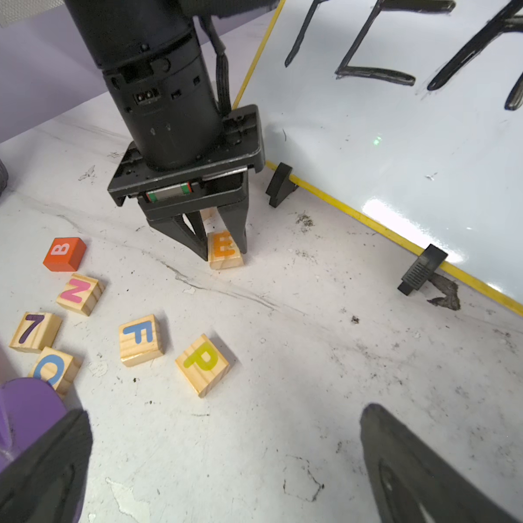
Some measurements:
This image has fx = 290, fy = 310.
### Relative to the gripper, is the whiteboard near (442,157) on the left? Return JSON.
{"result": false}

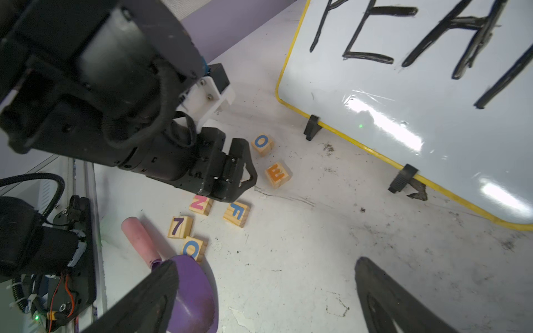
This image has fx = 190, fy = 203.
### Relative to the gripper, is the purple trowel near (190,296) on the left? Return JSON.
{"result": true}

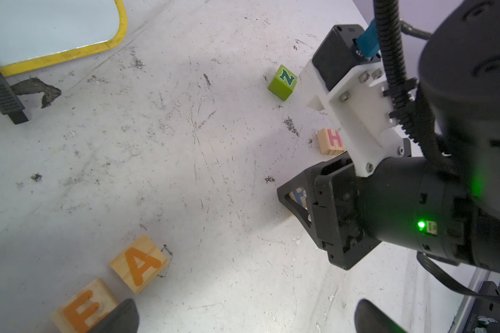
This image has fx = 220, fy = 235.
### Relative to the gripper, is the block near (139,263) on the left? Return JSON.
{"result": true}

